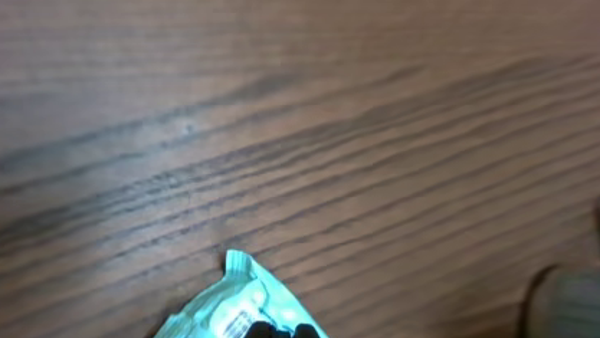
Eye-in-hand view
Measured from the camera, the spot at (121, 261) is 6.1 inches away.
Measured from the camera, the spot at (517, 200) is 9.7 inches away.
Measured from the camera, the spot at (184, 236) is 6.6 inches away.
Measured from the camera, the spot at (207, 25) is 7.1 inches away.
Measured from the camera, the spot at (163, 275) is 6.3 inches away.
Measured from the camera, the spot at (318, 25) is 8.1 inches away.
